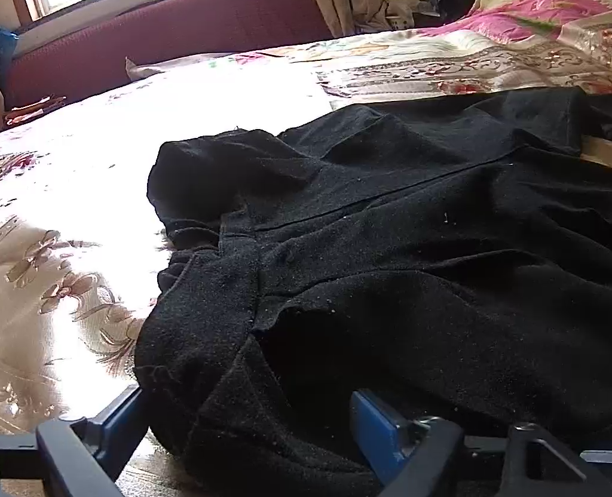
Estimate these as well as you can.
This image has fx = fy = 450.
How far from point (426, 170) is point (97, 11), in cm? 223.8 cm
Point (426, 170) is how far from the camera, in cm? 33.8 cm
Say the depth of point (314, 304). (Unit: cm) 18.1 cm
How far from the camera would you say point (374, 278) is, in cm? 20.0 cm
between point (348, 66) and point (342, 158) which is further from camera Point (348, 66)
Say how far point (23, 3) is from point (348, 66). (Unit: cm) 209.0 cm
